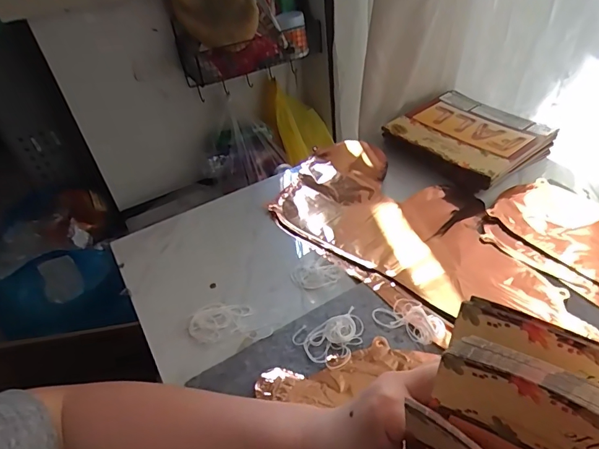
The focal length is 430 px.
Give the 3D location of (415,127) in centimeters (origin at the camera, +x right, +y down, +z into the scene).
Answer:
(18.0, -15.1, 65.5)

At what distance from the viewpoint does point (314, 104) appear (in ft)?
4.228

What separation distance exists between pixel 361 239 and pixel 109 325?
62.3 cm

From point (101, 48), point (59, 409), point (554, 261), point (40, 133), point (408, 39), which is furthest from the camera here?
point (40, 133)

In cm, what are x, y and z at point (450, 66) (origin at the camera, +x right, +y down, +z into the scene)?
(25.6, -26.8, 71.1)

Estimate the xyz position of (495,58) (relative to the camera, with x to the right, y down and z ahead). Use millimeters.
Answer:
(311, -263, 659)

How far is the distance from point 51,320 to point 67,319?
0.044m

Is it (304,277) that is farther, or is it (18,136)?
(18,136)

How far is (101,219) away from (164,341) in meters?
0.844

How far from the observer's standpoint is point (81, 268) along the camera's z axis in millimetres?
956

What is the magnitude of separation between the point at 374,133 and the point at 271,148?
0.488 meters

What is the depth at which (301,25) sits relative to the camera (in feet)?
3.327

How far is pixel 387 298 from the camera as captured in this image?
18.02 inches

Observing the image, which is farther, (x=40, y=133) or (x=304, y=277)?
(x=40, y=133)

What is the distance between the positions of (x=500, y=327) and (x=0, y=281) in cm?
104.8

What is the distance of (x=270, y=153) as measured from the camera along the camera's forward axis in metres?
1.175

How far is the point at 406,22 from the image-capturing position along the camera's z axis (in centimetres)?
57.2

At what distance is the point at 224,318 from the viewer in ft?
1.531

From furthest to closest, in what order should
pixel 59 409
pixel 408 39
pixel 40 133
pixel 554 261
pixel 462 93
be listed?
1. pixel 40 133
2. pixel 462 93
3. pixel 408 39
4. pixel 554 261
5. pixel 59 409

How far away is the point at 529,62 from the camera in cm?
60.7

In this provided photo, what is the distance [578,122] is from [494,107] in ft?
0.429

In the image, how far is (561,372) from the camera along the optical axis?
8.17 inches

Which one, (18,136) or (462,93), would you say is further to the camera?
(18,136)
